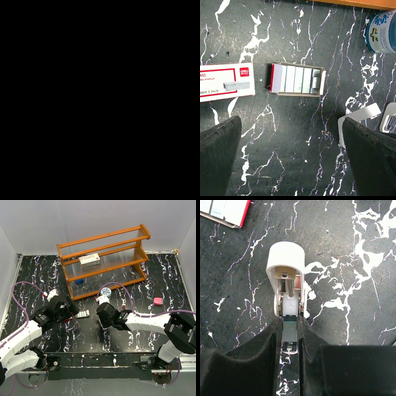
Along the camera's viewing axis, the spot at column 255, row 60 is 0.213 m out.
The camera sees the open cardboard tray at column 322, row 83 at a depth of 0.249 m.
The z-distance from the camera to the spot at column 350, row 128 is 0.127 m.
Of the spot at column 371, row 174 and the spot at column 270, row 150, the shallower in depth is the spot at column 371, row 174.
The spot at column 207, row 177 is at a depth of 0.090 m.
